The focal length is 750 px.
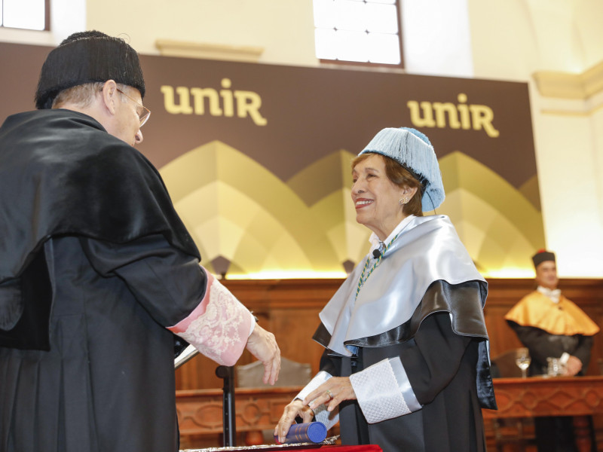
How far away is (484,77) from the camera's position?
937 centimetres

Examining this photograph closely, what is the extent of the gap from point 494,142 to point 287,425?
748cm

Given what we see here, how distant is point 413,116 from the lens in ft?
29.1

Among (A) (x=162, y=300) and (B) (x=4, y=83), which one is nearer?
(A) (x=162, y=300)

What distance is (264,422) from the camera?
5.43 metres

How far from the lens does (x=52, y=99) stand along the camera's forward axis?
6.61 ft

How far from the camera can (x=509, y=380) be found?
563cm

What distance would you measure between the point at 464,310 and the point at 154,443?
1.11 meters

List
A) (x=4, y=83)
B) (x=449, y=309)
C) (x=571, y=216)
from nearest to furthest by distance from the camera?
(x=449, y=309), (x=4, y=83), (x=571, y=216)

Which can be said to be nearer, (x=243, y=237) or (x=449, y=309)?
(x=449, y=309)

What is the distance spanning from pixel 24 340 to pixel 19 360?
6 centimetres

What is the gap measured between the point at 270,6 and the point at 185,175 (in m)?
2.41

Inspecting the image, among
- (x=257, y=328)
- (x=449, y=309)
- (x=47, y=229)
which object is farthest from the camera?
(x=449, y=309)

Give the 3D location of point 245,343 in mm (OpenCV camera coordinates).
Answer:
(-138, 291, 1848)

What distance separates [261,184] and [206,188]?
62 cm

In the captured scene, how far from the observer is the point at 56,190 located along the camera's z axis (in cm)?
164

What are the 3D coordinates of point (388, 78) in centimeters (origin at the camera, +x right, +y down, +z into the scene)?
(104, -176, 894)

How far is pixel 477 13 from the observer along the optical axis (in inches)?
375

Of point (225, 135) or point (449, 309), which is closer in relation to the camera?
point (449, 309)

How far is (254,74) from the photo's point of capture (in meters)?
8.44

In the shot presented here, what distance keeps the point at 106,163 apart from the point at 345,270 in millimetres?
6669

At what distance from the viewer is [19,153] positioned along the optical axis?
1.71 metres

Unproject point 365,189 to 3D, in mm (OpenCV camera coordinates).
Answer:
(244, -140, 2878)
